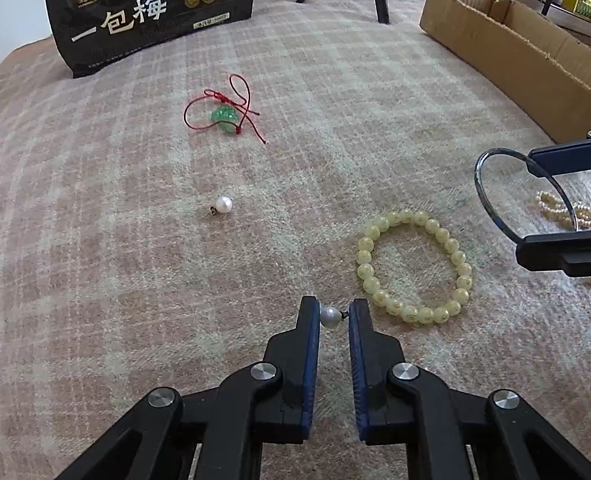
As for pixel (89, 339) and pixel (305, 309), the farther away is pixel (89, 339).
Of the two, pixel (411, 255) and pixel (122, 57), the one nearest the camera is pixel (411, 255).
Checking pixel (339, 196) against pixel (137, 336), the farther from the camera turns out to be pixel (339, 196).
The distance from the camera to pixel (242, 274) is 0.152 m.
The segment joining pixel (411, 255) and pixel (339, 196) has a length of 0.049 m.
